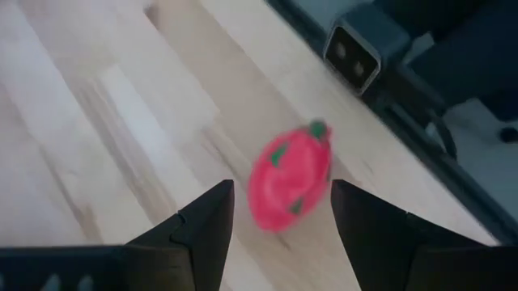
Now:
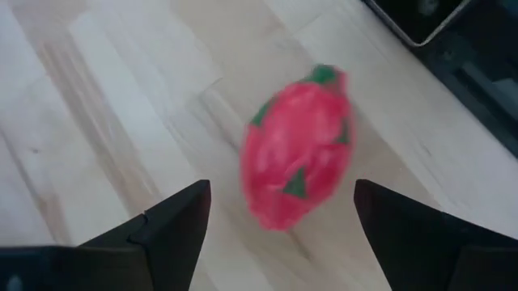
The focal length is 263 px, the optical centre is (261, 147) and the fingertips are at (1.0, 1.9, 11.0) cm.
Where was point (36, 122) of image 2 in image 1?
[74, 149]
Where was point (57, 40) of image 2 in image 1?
[89, 84]
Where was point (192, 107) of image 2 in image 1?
[197, 137]
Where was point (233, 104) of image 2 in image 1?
[228, 134]
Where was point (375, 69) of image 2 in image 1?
[334, 110]
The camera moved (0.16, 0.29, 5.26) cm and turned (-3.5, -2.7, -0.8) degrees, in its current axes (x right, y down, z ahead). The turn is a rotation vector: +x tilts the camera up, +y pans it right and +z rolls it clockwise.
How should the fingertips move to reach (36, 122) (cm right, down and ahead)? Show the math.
Match in image 1: (74, 149)
Lens distortion: small
With the camera's turn undone = (74, 149) rotated by (3.5, 2.7, 0.8) degrees = (92, 131)
Shift in x = 92 - 36 = 56 px
Pixels from centre = 92 - 261 = -169 px
Depth = (focal length * move right - pixels from centre * move ahead) / shift = (263 * 0.16 - (-169) * 5.26) / 56 = (42.08 - (-888.94)) / 56 = 931.02 / 56 = 16.6 cm
Right of the camera ≈ -14.4 cm
Down from the camera ≈ -1.6 cm
From the fingertips = (right, down, depth) - fingertips = (-14.4, -1.6, 16.6) - (1.0, 1.9, 11.0) = (-15.4, -3.5, 5.6) cm
If I closed now, would that point be between the fingertips? no
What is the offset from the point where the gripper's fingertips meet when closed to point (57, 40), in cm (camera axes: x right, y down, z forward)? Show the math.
Match in image 1: (89, 84)
Lens distortion: small
With the camera's turn undone = (89, 84) rotated by (3.5, 2.7, 0.8) degrees = (104, 67)
Shift in x = 104 - 57 = 47 px
Pixels from centre = 104 - 261 = -157 px
Depth = (focal length * move right - pixels from centre * move ahead) / shift = (263 * 0.16 - (-157) * 5.26) / 47 = (42.08 - (-825.82)) / 47 = 867.9 / 47 = 18.5 cm
Right of the camera ≈ -14.6 cm
Down from the camera ≈ -7.6 cm
From the fingertips = (right, down, depth) - fingertips = (-14.6, -7.6, 18.5) - (1.0, 1.9, 11.0) = (-15.6, -9.5, 7.5) cm
If I closed now, would that point be between the fingertips? no
